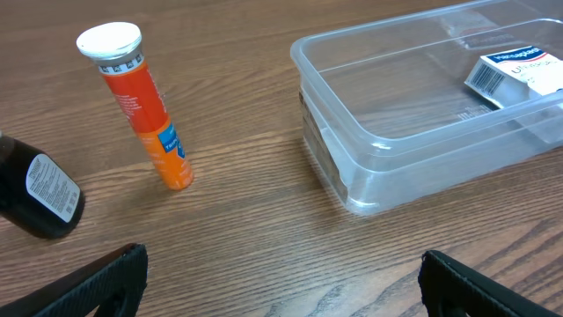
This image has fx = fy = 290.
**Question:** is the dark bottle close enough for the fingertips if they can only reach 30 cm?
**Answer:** yep

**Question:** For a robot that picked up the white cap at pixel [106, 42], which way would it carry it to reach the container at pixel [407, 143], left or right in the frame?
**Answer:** right

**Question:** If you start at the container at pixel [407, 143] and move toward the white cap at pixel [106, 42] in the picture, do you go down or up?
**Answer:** up

